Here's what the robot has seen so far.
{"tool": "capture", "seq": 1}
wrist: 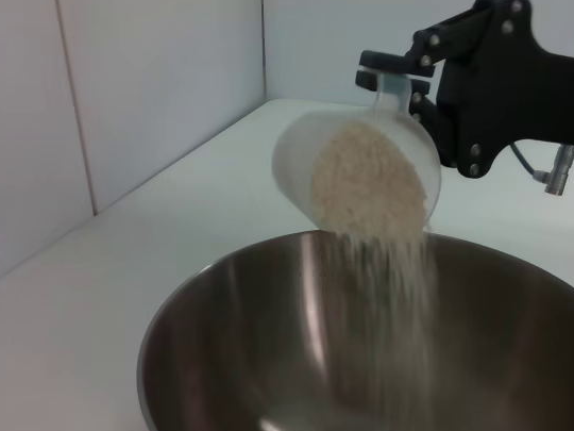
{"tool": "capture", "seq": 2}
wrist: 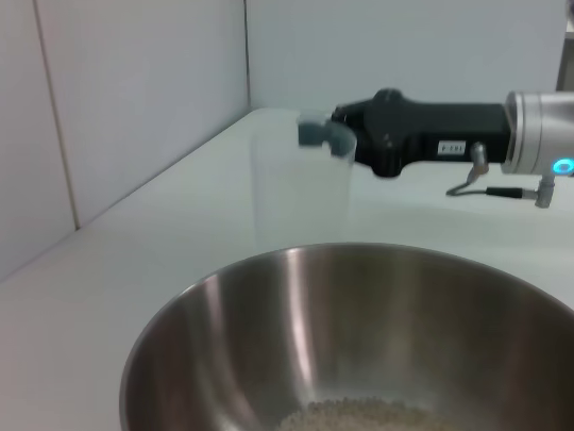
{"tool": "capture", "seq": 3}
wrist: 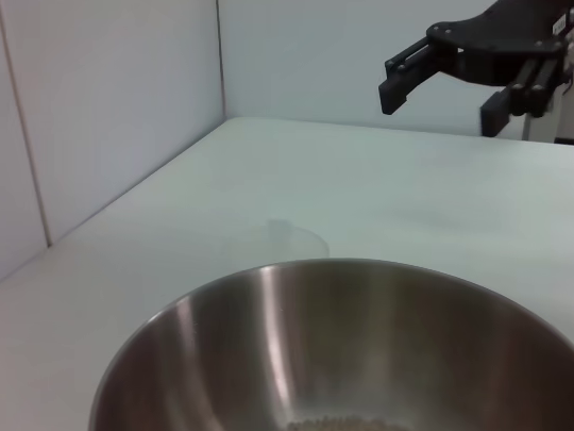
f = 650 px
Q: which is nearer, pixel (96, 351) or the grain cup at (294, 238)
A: pixel (96, 351)
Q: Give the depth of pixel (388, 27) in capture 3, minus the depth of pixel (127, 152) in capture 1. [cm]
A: 15.1
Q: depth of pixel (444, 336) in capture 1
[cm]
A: 38.9
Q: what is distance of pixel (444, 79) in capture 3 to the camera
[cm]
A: 78.6
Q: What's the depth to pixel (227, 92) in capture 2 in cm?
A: 82.4
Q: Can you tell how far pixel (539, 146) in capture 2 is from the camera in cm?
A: 45.0
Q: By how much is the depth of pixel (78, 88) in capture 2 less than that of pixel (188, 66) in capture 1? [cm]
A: 14.2
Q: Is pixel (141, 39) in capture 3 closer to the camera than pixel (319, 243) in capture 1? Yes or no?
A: no
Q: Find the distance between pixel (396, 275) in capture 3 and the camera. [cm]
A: 38.8
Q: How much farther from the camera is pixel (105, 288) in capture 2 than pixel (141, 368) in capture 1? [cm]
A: 22.2
